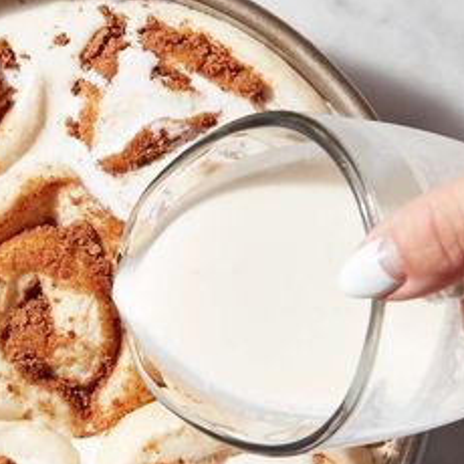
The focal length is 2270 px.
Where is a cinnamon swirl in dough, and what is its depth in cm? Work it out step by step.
Position in the image: (25, 307)
Edges: (1, 178), (53, 426)
Size in the image = sqrt((53 - 1)^2 + (426 - 178)^2) = 253 px
Real size ≈ 8.1 cm
Depth = focal length * real size / size in the image = 2270 * 8.1 / 253 = 72.7 cm
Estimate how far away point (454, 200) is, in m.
0.616
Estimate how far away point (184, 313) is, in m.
0.684
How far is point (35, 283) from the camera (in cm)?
73.0
